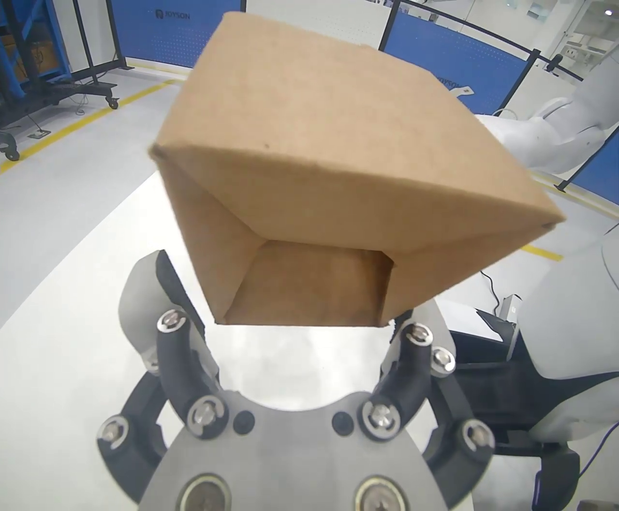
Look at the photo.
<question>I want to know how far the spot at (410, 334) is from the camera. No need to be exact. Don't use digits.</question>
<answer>three inches</answer>
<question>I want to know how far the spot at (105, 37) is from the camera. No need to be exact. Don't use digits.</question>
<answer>ninety-two inches</answer>
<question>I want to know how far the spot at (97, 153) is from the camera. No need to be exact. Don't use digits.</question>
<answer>fifty-eight inches</answer>
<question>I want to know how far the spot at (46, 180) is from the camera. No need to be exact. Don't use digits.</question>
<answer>forty-nine inches</answer>
